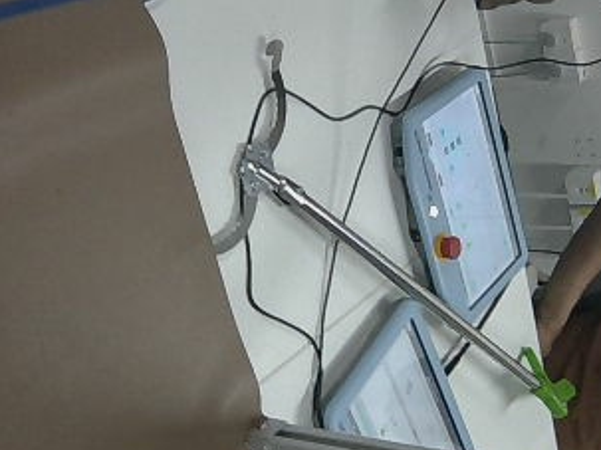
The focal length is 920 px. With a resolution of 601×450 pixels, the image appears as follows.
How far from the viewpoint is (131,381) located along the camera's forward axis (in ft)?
2.139

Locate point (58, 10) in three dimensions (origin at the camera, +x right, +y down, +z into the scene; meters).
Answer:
(-0.157, -0.139, 0.606)

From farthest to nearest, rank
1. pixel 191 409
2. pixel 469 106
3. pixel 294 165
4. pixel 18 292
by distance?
pixel 469 106, pixel 294 165, pixel 191 409, pixel 18 292

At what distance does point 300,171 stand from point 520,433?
0.613m

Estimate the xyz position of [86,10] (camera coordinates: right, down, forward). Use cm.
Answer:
(-14.3, -14.3, 62.3)

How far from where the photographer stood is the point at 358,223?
1030 mm

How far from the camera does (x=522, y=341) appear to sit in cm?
135.4

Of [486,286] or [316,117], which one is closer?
[316,117]

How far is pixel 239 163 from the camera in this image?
88.1 centimetres

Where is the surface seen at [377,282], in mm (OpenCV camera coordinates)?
(88, 65, 1044)

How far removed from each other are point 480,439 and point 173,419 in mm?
664

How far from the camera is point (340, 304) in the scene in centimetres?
98.5

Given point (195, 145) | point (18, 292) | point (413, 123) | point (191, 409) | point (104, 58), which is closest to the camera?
point (18, 292)

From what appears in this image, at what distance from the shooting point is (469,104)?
45.81 inches

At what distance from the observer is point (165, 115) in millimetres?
675

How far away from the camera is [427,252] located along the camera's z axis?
1.101 meters

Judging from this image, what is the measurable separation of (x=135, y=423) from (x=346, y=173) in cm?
44.5

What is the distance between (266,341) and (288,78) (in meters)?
0.271

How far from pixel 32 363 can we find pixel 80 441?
2.63 inches

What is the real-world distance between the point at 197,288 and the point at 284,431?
0.443 feet

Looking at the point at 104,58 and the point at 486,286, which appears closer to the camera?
the point at 104,58

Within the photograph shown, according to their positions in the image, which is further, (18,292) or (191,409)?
(191,409)

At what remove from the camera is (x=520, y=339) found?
53.06 inches
